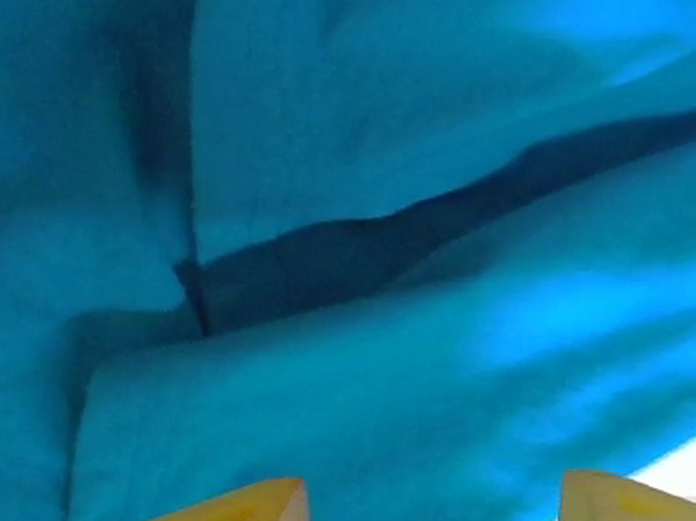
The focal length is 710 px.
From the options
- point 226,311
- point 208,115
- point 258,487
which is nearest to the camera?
point 258,487

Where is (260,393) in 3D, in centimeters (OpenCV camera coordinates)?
(-1.9, 3.0, 16.1)

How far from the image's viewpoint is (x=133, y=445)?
163 millimetres

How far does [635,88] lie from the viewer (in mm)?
184

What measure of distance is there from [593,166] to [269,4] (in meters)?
0.096

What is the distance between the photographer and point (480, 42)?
16.1 cm

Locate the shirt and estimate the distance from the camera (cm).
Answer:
(435,178), 17.2 cm

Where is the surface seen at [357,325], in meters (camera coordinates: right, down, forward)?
(0.002, 0.015, 0.160)

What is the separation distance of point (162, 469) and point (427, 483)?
0.066 m

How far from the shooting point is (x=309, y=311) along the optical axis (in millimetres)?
163

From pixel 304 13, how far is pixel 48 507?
0.125 metres

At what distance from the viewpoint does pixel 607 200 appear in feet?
0.555

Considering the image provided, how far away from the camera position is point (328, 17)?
15.5 centimetres

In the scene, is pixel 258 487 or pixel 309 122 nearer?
pixel 258 487

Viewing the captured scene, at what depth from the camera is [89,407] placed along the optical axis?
162 millimetres

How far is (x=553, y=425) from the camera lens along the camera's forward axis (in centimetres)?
19.0

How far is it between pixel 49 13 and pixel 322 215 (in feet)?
0.235

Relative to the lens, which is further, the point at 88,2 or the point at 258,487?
the point at 88,2
